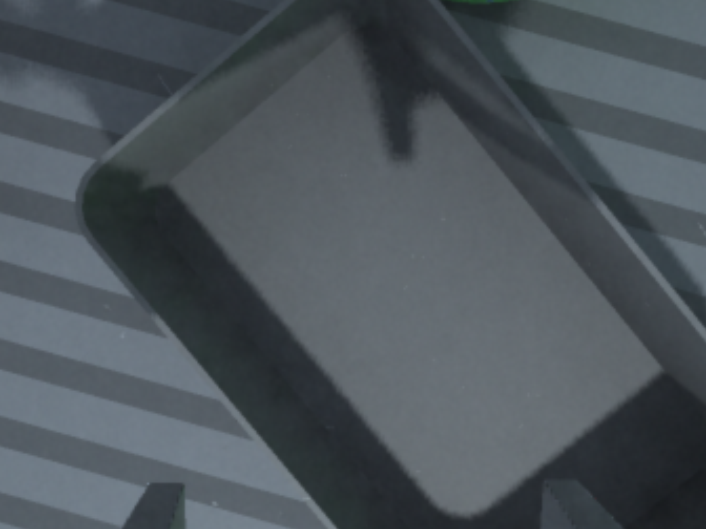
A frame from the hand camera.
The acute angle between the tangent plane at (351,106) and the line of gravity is 90°.
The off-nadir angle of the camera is 3°.
